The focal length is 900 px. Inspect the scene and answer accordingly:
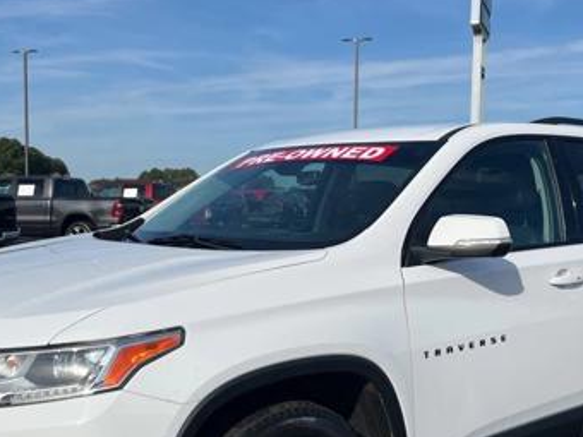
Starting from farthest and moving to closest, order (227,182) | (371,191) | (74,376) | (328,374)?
(227,182) > (371,191) > (328,374) > (74,376)

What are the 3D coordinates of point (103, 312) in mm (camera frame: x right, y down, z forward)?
(-528, 266, 2532)

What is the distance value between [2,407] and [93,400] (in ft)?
0.82

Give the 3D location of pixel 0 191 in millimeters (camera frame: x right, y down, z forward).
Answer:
(-7411, -689, 23199)

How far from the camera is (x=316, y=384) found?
118 inches

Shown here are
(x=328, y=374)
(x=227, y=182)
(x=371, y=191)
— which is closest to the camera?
(x=328, y=374)

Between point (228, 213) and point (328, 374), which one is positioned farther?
point (228, 213)

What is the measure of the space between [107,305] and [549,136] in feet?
7.67

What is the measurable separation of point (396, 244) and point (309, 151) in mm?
1011

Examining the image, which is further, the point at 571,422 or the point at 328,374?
the point at 571,422

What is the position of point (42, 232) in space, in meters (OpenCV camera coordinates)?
(-5.92, 0.33, 21.50)

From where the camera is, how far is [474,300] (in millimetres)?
3323

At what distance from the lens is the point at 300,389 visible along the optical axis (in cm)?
298

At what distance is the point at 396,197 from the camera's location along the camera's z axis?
3368 millimetres

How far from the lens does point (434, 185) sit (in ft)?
11.3

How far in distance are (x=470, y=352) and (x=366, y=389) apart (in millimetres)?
461

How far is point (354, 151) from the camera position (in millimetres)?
3871

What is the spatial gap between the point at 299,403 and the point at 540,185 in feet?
5.50

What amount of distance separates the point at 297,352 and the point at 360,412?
1.54 feet

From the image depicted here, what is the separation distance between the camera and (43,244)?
402 cm

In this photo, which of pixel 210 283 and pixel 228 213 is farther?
pixel 228 213

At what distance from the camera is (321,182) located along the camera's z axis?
3763 mm

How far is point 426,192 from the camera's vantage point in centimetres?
341
